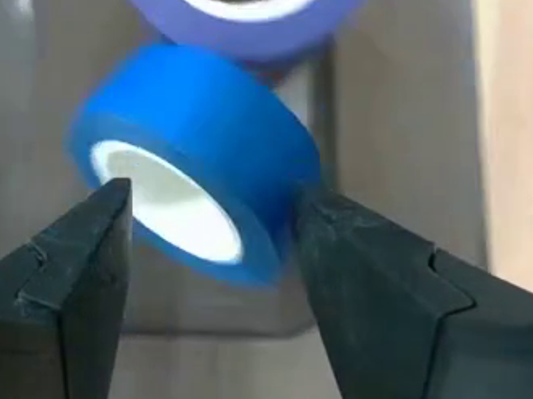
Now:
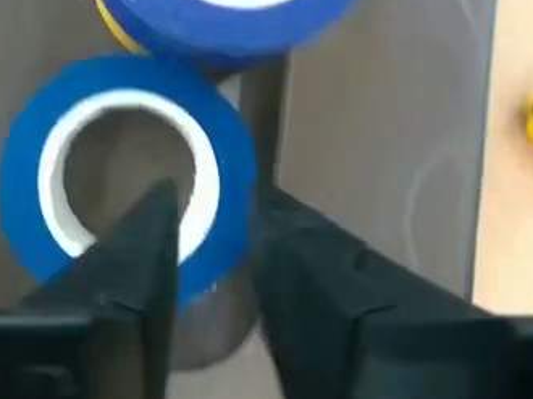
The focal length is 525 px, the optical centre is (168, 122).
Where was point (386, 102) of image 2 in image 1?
[447, 62]
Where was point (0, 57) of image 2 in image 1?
[88, 85]
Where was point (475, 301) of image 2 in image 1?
out of view
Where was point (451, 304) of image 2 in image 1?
on the gripper
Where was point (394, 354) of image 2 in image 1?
on the gripper
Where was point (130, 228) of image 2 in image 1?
on the gripper
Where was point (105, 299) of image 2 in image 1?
on the gripper
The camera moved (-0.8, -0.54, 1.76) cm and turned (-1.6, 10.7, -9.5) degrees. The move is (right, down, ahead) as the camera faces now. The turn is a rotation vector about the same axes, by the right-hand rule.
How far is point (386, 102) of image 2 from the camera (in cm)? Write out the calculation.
Same point in image 1: (447, 62)
Lens distortion: small
Corrected for the turn = (447, 62) rotated by (1.6, -10.7, 9.5) degrees = (339, 88)
Parallax in x = 339 − 386 = -47 px
Pixels from centre = 339 − 168 = 171 px
Depth = (focal length × move right − pixels from centre × move ahead) / parallax = (525 × (-0.8) − 171 × 1.76) / (-47) = (-420 − 300.96) / (-47) = -720.96 / (-47) = 15.3 cm
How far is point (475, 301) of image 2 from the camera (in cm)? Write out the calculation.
Same point in image 1: out of view, so can't triangulate
Depth by eye ≈ 15.6 cm
